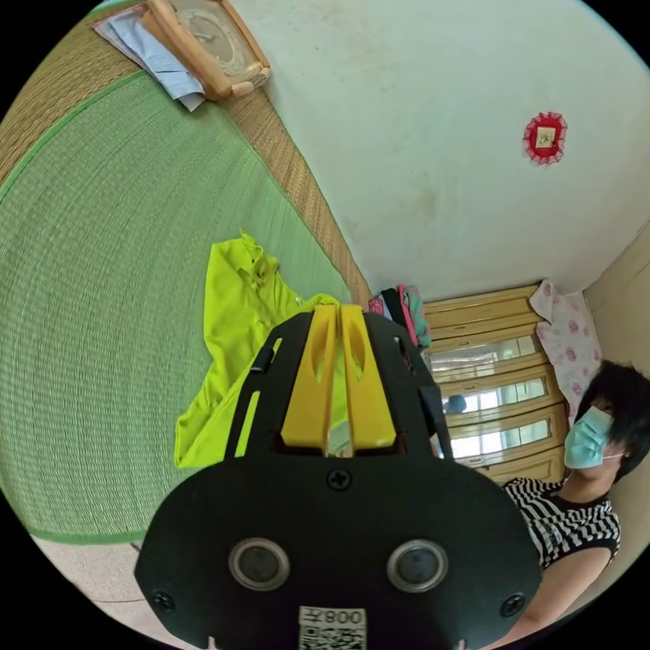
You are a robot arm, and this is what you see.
**How far off is the spot at pixel x=446, y=142 from whoever took this picture? Give it in inches.**
23.3

**Tell me how far it is between the spot at pixel x=446, y=142 and the spot at pixel x=468, y=166. Give it in inches.**
6.9

**Is the spot at pixel x=341, y=169 or is the spot at pixel x=204, y=372 the farther one from the camera?**
spot at pixel x=341, y=169

**So how far away from us is the spot at pixel x=434, y=502 in this picture? Give it in inches.**
1.6

